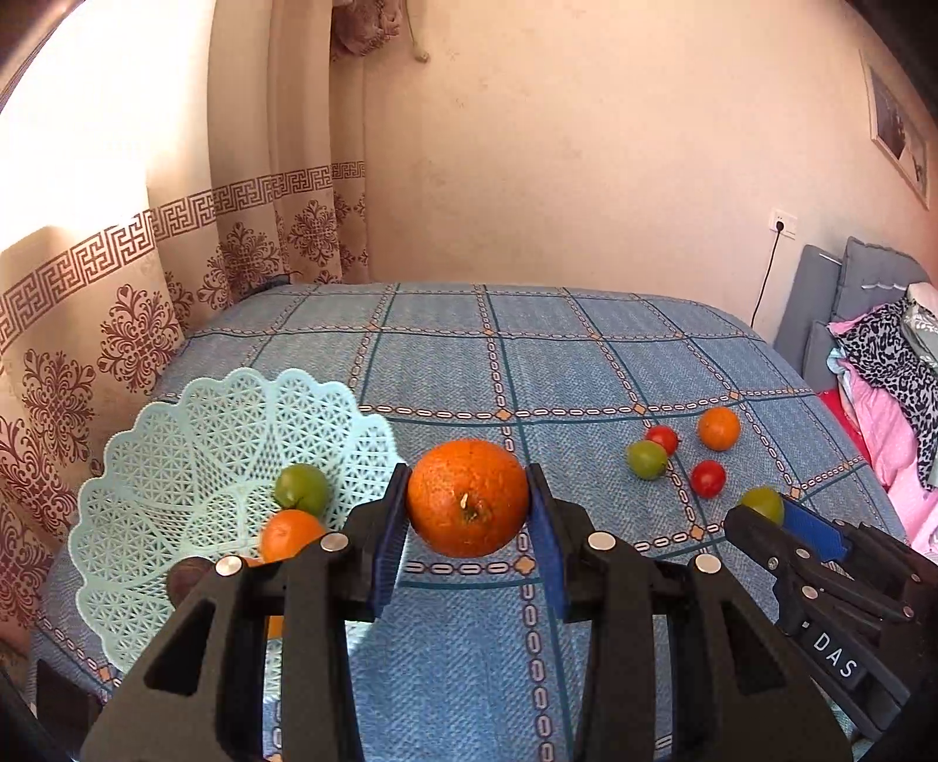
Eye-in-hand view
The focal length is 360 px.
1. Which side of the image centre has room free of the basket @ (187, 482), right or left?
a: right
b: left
a
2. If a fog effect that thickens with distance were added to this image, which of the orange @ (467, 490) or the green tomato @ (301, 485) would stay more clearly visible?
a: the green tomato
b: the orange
b
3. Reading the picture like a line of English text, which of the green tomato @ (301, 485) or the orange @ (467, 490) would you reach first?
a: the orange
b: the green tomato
b
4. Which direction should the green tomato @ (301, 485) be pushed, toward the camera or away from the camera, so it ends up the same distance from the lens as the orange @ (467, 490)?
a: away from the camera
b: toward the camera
b
